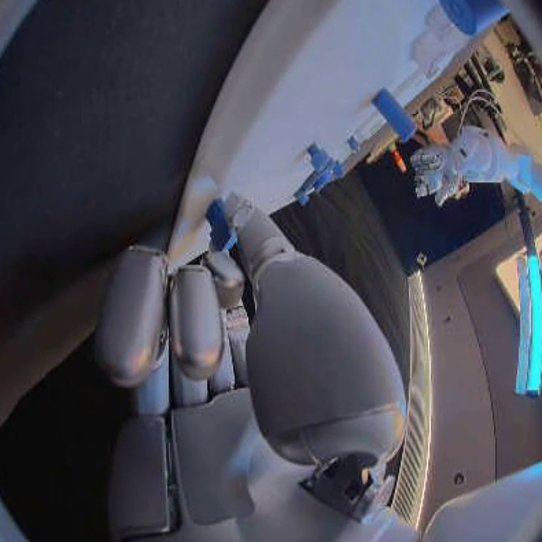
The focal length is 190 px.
[INFO] more distant: the spot at <349, 236> or the spot at <195, 129>: The spot at <349, 236>
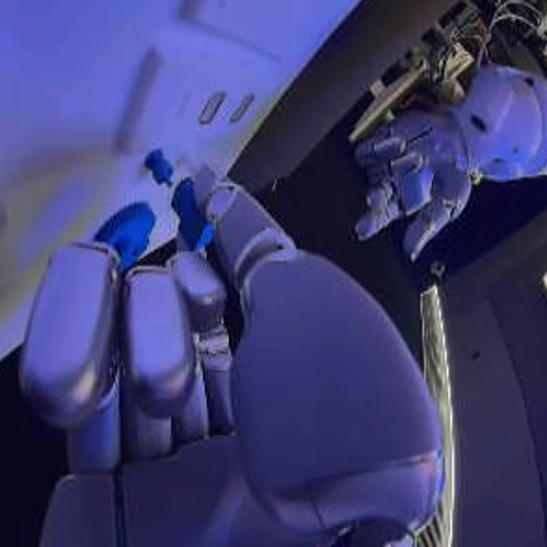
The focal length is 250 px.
[INFO] more distant: the spot at <259, 67> or the spot at <320, 190>: The spot at <320, 190>
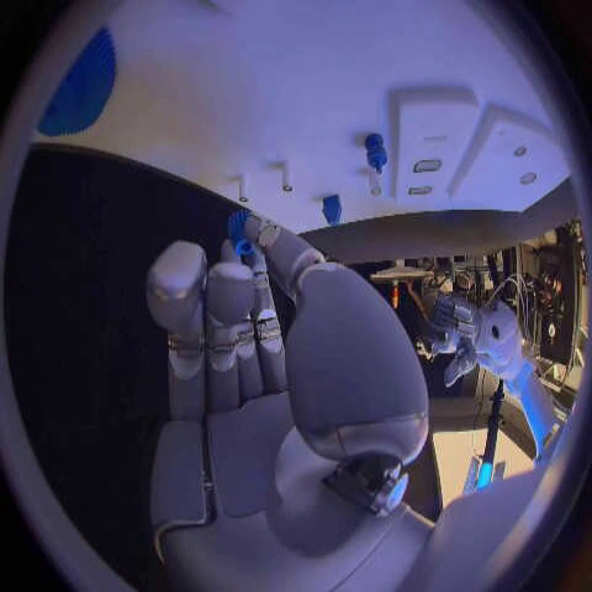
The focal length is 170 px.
[INFO] more distant: the spot at <311, 183> or the spot at <227, 133>: The spot at <311, 183>
